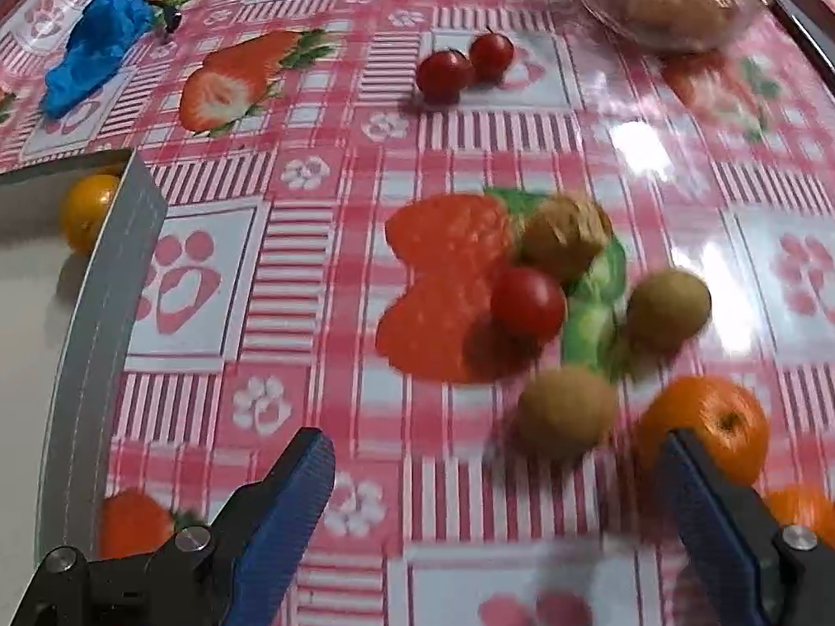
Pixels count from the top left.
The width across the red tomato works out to 0.9 inches.
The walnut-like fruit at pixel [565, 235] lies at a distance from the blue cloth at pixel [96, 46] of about 12.7 inches.
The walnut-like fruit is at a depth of 5.9 inches.
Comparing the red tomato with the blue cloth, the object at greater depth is the blue cloth.
